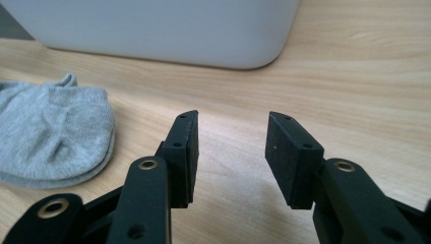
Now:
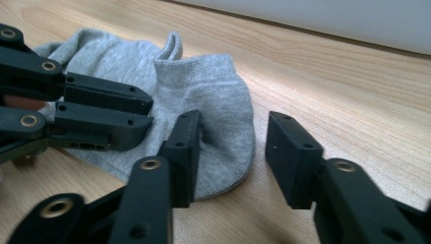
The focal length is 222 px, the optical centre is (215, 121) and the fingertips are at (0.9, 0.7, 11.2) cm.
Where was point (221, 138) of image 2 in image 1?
[87, 139]
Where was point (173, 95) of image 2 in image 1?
[58, 111]
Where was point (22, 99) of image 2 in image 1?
out of view
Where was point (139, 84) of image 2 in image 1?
[35, 109]
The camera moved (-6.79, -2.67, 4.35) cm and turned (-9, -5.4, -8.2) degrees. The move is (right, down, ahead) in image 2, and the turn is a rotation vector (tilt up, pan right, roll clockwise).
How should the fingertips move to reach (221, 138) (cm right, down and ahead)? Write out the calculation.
Same point in image 1: (87, 139)
Lens distortion: small
Corrected for the turn = (87, 139) rotated by (9, 5.4, 8.2) degrees = (114, 88)
Parallax in x = 114 - 221 = -107 px
Pixels from centre = 114 - 215 = -101 px
Depth = (focal length * move right - pixels from centre * move ahead) / parallax = (222 * (-6.79) - (-101) * 4.35) / (-107) = (-1507.38 - (-439.35)) / (-107) = -1068.03 / (-107) = 10.0 cm
Right of the camera = (x - centre x) * depth / focal length = (221 - 215) * 10.0 / 222 = 0.3 cm
Down from the camera = (y - centre y) * depth / focal length = (138 - 121) * 10.0 / 222 = 0.8 cm
Offset = (right, down, depth) - fingertips = (0.3, 0.8, 10.0) - (0.9, 0.7, 11.2) = (-0.6, 0.1, -1.2) cm
Between the fingers? yes
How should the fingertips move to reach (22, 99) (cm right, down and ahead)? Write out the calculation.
Same point in image 1: out of view, so can't triangulate
Depth by eye ≈ 10.6 cm
Right of the camera = (x - centre x) * depth / focal length = (22 - 215) * 10.6 / 222 = -9.2 cm
Down from the camera = (y - centre y) * depth / focal length = (99 - 121) * 10.6 / 222 = -1.1 cm
Offset = (right, down, depth) - fingertips = (-9.2, -1.1, 10.6) - (0.9, 0.7, 11.2) = (-10.1, -1.8, -0.6) cm
Between the fingers? no
